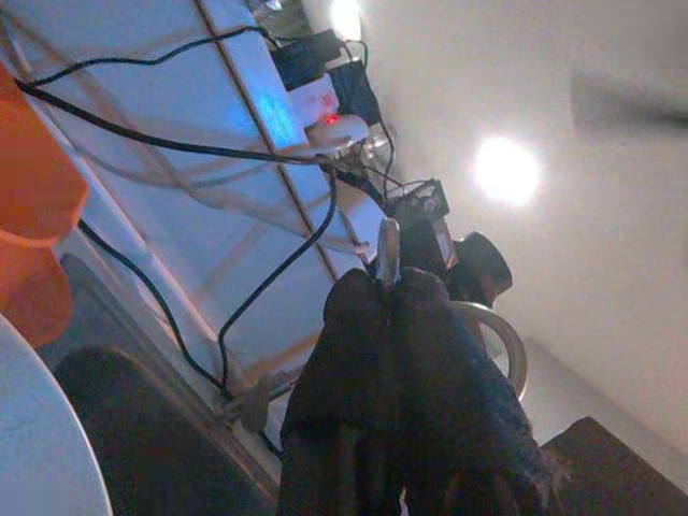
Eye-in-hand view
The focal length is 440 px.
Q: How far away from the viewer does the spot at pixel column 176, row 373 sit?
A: 44.4 centimetres
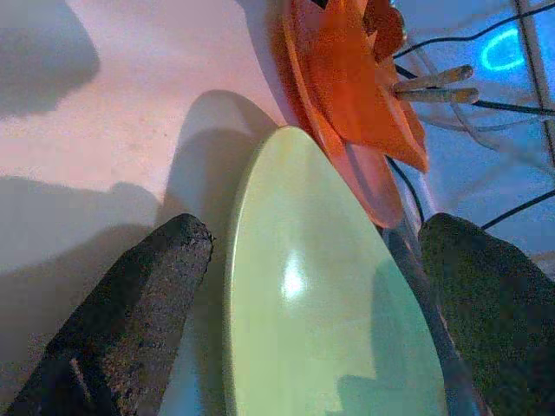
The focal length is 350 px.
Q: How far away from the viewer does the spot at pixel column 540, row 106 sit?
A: 43.8 centimetres
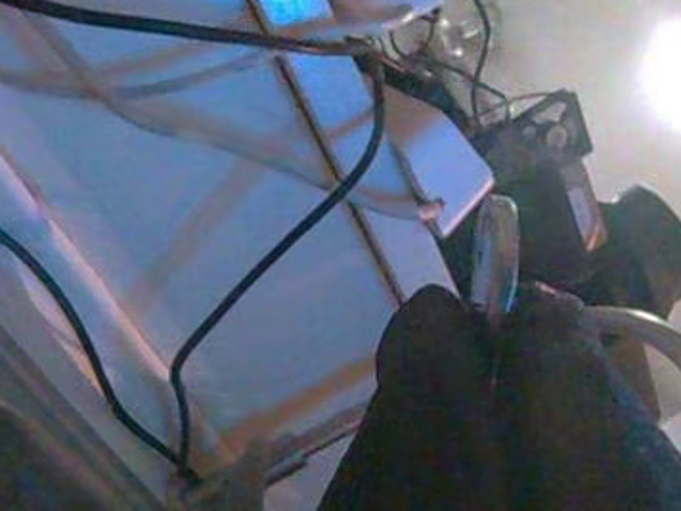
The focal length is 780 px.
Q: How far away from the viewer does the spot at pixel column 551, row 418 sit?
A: 6.9 centimetres
